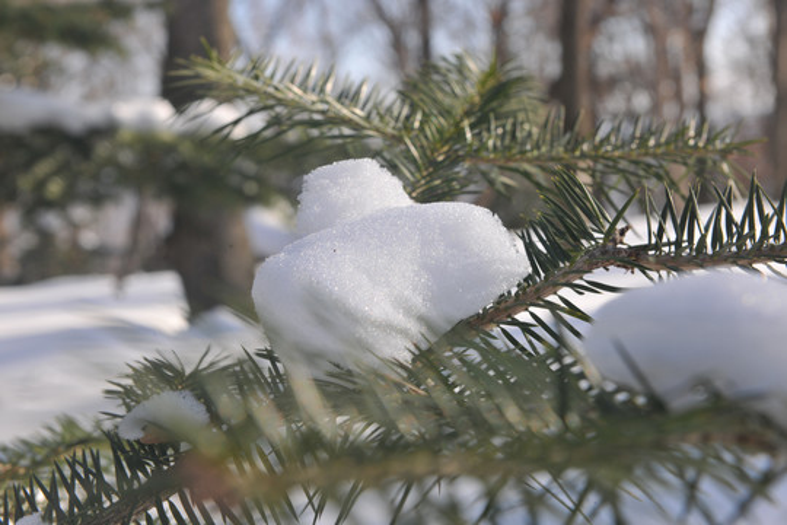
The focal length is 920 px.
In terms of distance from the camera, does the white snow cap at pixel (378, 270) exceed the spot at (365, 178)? Nope.
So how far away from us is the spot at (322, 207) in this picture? Around 39.6 cm.
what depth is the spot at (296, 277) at Estimated at 31.2 cm.
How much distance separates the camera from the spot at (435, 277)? Close to 33.4 cm.
